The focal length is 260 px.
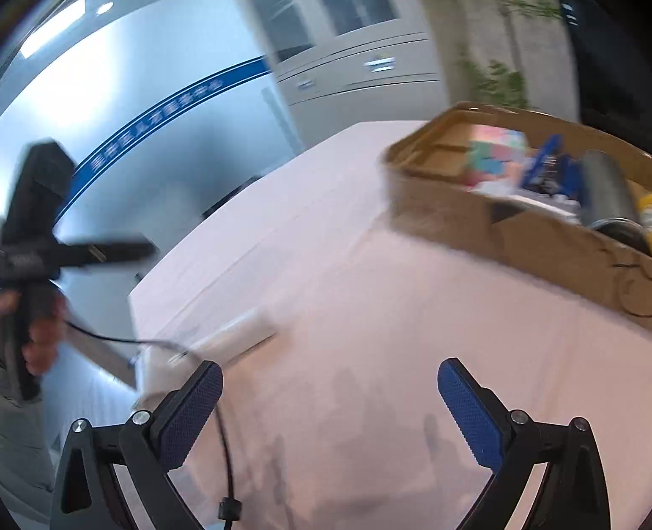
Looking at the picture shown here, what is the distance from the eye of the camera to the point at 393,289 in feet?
0.673

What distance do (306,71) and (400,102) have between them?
47.0 centimetres

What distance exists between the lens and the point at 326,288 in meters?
0.229

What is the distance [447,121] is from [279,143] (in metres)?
1.184

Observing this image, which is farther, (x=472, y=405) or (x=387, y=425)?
(x=387, y=425)

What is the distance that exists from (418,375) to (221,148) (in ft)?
5.029

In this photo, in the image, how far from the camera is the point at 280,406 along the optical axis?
0.159 meters

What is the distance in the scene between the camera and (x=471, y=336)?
0.495 feet

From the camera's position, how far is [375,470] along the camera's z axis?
4.29 inches

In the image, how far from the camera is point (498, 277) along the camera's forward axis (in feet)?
0.573

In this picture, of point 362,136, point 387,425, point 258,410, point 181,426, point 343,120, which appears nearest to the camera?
point 181,426

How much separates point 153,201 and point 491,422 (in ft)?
5.428

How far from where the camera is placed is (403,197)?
22.0cm

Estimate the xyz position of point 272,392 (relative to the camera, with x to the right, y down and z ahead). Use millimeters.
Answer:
(-39, 91, 169)

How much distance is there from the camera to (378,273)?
0.733ft

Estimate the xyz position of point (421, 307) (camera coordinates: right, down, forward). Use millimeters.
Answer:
(72, 31, 183)

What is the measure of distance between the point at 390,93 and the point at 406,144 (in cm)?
67.4

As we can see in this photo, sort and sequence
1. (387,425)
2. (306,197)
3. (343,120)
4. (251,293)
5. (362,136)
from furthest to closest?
(343,120) → (362,136) → (306,197) → (251,293) → (387,425)

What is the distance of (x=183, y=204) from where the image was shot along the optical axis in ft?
4.512

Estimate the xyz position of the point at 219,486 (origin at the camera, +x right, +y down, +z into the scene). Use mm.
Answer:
(-74, 150, 118)

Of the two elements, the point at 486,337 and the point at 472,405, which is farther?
the point at 486,337

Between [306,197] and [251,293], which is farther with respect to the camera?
[306,197]

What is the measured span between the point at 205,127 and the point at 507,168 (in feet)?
4.933
